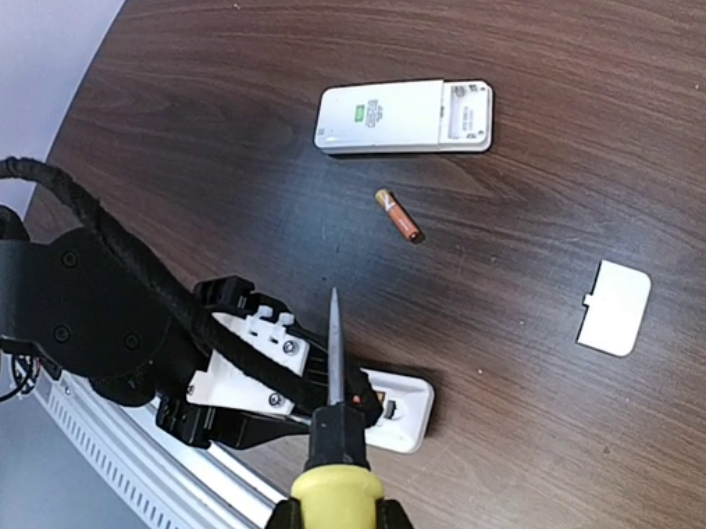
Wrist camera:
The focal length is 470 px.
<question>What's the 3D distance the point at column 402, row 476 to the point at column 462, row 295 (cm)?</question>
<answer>Looks like 13 cm.</answer>
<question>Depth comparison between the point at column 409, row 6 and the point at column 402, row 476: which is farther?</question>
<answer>The point at column 409, row 6 is further.</answer>
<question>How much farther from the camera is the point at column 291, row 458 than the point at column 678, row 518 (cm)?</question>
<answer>12 cm, approximately.</answer>
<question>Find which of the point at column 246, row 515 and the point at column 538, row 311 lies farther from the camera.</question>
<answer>The more distant is the point at column 246, row 515.</answer>
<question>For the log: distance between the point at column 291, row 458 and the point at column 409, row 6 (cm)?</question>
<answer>They're about 40 cm apart.</answer>
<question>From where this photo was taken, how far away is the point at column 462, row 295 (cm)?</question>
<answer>Looks like 31 cm.</answer>
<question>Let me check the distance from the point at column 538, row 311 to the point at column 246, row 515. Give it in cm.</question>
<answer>It comes to 28 cm.</answer>
